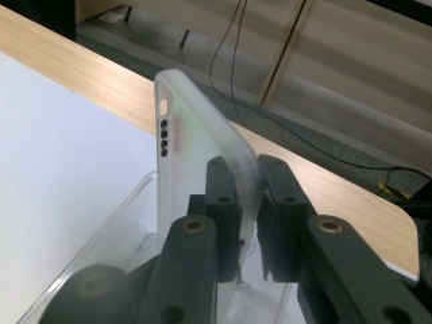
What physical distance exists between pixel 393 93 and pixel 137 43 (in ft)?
4.53

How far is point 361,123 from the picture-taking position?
5.447 ft

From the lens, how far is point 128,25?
6.070ft

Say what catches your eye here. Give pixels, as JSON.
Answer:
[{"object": "thin frosted phone case", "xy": [195, 135]}]

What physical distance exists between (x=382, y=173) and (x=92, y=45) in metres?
1.69

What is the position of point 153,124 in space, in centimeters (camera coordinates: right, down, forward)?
(-7.2, -4.3, 33.9)

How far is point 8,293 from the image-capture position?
0.18 m

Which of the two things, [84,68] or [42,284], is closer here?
[42,284]

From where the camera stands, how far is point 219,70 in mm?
1692

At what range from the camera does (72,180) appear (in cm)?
24.4

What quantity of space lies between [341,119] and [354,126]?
0.271ft

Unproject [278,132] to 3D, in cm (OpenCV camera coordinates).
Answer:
(31.9, -14.8, 148.7)

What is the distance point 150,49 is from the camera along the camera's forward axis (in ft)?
5.66

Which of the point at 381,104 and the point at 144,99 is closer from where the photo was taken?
the point at 144,99

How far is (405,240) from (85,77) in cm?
42.1

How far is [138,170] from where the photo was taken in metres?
0.26

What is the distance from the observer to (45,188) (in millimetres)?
234

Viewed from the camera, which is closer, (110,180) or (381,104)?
(110,180)
